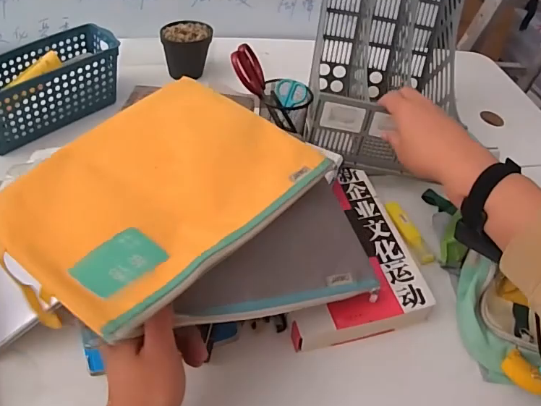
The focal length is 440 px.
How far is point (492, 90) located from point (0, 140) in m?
1.070

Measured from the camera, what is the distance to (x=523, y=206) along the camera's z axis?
362mm

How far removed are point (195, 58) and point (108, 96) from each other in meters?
0.203

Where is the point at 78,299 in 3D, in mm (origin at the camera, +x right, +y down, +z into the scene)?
(-144, 73, 305)

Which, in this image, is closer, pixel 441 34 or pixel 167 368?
pixel 167 368

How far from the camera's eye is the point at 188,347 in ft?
1.273

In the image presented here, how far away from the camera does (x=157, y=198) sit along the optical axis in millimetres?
410

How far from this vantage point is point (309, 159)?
0.498 metres

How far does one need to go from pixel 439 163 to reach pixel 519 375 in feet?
0.860

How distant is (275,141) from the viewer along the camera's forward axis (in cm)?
50.9

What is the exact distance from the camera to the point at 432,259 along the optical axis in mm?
586

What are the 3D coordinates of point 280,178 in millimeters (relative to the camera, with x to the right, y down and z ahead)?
(11, -26, 461)

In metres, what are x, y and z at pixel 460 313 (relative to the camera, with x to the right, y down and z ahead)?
(0.233, 0.141, 0.504)

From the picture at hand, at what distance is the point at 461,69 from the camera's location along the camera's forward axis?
100.8 centimetres

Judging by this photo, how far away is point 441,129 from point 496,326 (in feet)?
0.808

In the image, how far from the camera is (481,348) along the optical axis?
0.472 metres

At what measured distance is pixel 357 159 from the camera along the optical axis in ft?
2.196

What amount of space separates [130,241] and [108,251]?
22 mm

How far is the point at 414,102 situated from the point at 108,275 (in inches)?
15.47
